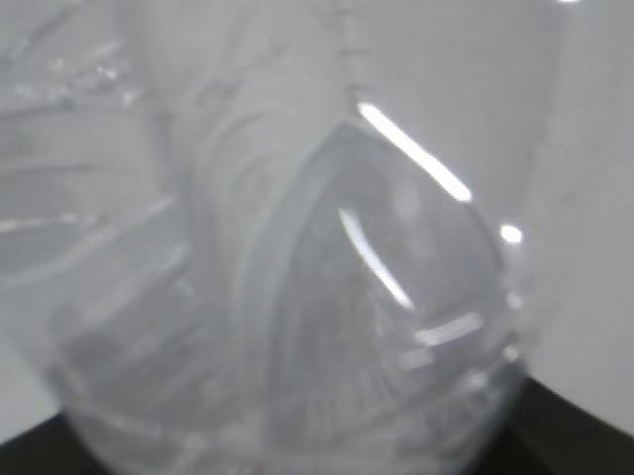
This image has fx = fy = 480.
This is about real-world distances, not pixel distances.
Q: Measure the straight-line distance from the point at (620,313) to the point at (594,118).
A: 128 mm
